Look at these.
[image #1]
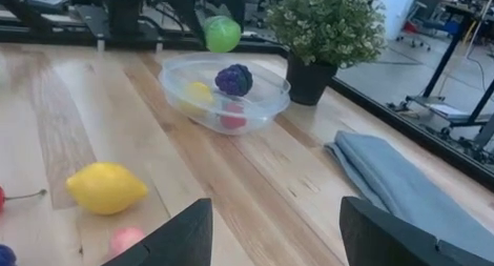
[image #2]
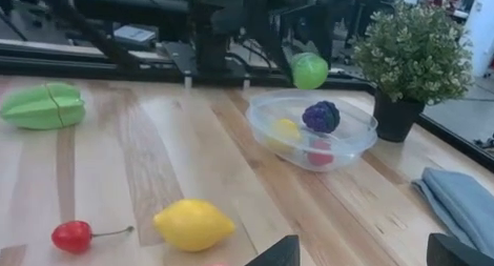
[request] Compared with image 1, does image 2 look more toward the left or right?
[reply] left
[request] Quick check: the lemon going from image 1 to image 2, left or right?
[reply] right
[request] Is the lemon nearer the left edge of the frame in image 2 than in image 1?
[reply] no
